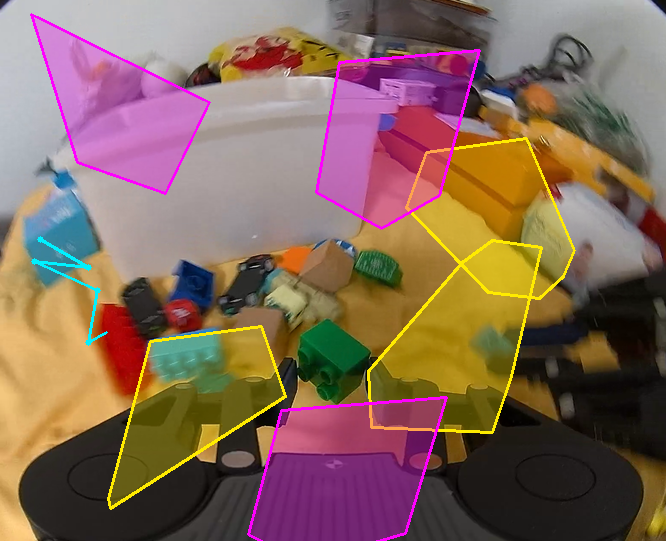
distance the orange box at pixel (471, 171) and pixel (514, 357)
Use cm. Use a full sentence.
Going straight from the orange box at pixel (471, 171) to pixel (514, 357) covers 27.4 centimetres.

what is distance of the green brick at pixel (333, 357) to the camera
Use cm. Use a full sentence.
From where the picture was taken, the green brick at pixel (333, 357) is about 13.6 centimetres away.

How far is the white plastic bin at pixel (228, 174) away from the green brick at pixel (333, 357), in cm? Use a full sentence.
distance from the white plastic bin at pixel (228, 174) to the green brick at pixel (333, 357) is roughly 15.8 centimetres

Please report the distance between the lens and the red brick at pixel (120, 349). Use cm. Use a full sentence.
The distance from the camera to the red brick at pixel (120, 349) is 17.2 centimetres.

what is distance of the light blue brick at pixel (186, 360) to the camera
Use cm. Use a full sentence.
The camera sees the light blue brick at pixel (186, 360) at a depth of 18.0 centimetres.

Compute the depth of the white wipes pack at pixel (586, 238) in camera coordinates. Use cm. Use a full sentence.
The white wipes pack at pixel (586, 238) lies at roughly 25.1 centimetres from the camera.

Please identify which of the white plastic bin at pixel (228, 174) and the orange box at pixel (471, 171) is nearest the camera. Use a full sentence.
Between the white plastic bin at pixel (228, 174) and the orange box at pixel (471, 171), the one that comes first in depth is the white plastic bin.

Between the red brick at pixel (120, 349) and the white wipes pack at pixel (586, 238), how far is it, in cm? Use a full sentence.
The distance separating the white wipes pack at pixel (586, 238) and the red brick at pixel (120, 349) is roughly 42.0 centimetres.

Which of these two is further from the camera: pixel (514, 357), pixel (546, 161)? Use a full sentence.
Comparing pixel (514, 357) with pixel (546, 161), the object at greater depth is pixel (546, 161).

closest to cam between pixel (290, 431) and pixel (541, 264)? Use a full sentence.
For pixel (290, 431) versus pixel (541, 264), closer to the camera is pixel (290, 431).

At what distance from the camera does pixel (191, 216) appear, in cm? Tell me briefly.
In camera coordinates, pixel (191, 216) has a depth of 23.1 centimetres.

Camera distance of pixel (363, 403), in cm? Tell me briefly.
The range from the camera to pixel (363, 403) is 18.0 centimetres.

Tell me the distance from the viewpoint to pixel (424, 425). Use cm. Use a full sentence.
From the viewpoint of this photo, pixel (424, 425) is 7.2 centimetres away.

